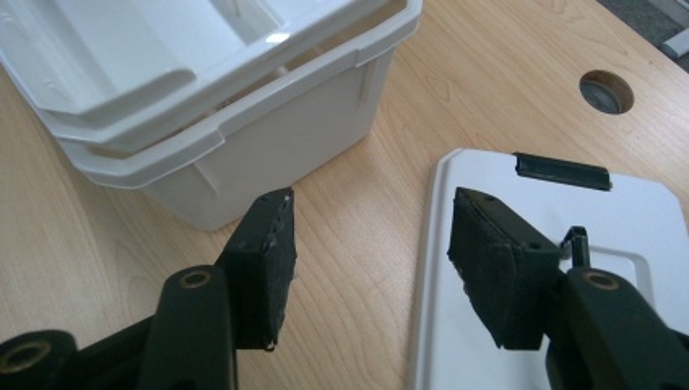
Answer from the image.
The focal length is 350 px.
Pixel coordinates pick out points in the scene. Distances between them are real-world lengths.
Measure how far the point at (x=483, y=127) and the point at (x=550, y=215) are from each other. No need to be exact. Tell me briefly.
approx 0.10 m

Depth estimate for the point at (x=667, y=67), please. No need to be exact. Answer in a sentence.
The camera is 0.34 m from the point at (x=667, y=67).

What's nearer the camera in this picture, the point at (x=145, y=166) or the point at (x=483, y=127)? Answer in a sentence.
The point at (x=145, y=166) is nearer.

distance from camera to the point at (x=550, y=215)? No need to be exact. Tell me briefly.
Looks like 0.24 m.

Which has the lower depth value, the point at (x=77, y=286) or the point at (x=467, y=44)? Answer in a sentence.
The point at (x=77, y=286) is closer.

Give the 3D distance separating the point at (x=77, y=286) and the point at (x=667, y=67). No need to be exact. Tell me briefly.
Close to 0.54 m.

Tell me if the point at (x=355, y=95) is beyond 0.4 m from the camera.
no

